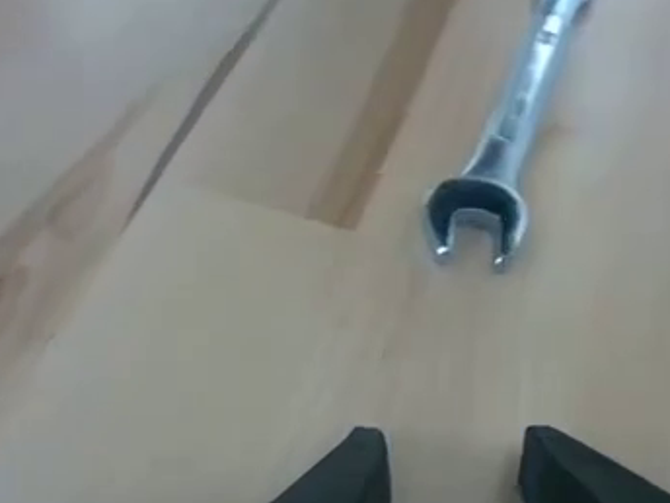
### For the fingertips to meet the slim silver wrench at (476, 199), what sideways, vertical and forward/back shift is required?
right by 0.6 cm, up by 3.8 cm, forward by 3.9 cm

